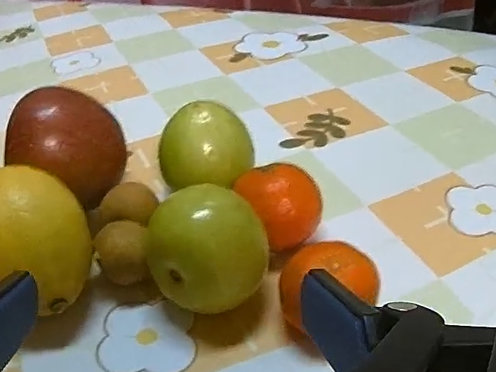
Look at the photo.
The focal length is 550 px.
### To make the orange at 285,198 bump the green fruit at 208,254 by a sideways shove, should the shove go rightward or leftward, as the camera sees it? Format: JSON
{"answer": "leftward"}

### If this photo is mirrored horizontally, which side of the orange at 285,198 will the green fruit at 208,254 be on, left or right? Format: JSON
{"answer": "right"}

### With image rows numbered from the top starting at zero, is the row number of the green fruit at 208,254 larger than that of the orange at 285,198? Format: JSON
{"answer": "yes"}

